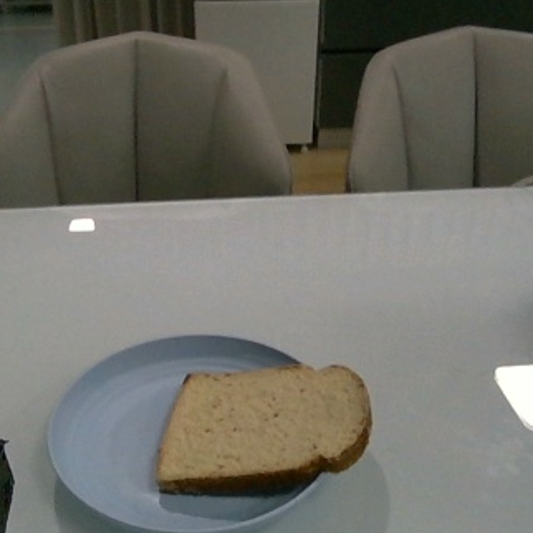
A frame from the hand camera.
**narrower than 300 millimeters, the bread slice @ (249, 432)?**
yes

**How far apart, point to point, are the bread slice @ (249, 432) and the plate @ (108, 421)?**
109 millimeters or so.

